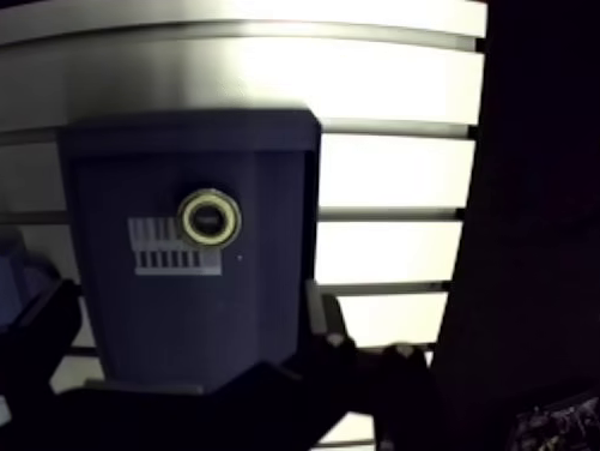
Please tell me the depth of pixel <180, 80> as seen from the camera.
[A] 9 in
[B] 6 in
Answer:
A
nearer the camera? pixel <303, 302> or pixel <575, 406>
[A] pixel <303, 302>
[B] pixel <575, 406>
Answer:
A
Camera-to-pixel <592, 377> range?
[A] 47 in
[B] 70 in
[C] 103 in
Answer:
B
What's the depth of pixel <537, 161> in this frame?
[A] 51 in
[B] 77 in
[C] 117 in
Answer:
A
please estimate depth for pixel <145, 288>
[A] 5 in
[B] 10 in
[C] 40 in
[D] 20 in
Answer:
B
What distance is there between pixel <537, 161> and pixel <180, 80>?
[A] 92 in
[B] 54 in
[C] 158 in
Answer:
B
